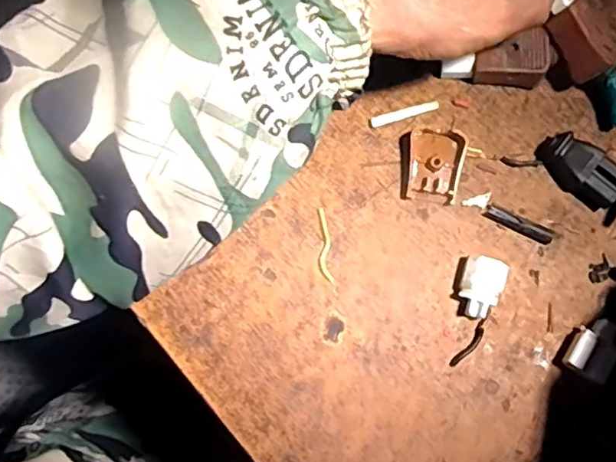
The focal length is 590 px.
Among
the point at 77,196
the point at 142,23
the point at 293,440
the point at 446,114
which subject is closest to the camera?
the point at 142,23

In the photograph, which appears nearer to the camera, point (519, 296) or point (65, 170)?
point (65, 170)

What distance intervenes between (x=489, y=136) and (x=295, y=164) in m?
0.128

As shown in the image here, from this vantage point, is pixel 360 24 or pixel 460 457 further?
pixel 460 457

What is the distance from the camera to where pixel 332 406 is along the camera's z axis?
308 mm

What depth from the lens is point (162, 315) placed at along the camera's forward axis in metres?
0.320

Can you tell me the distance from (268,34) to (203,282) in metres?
0.143

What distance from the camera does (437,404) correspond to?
1.002 ft

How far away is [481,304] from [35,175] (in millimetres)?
220

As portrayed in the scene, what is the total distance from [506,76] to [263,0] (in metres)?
0.155

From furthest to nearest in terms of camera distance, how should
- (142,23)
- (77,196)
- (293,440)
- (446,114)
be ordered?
(446,114) → (293,440) → (77,196) → (142,23)

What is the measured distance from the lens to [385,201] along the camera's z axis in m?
0.328

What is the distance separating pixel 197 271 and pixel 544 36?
0.230m

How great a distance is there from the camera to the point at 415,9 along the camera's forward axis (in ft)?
0.834

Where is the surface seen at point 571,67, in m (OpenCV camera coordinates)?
(0.147, -0.091, 0.319)

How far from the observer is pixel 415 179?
0.324 m

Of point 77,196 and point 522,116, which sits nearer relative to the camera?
point 77,196

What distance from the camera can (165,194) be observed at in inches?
10.75

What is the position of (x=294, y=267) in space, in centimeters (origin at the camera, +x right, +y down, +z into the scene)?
(-0.7, 2.0, 32.3)

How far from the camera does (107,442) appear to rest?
565 mm

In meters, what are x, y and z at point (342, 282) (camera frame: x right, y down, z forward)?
(0.019, 0.028, 0.320)

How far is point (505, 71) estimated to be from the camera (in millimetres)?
322

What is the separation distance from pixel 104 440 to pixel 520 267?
0.431 m
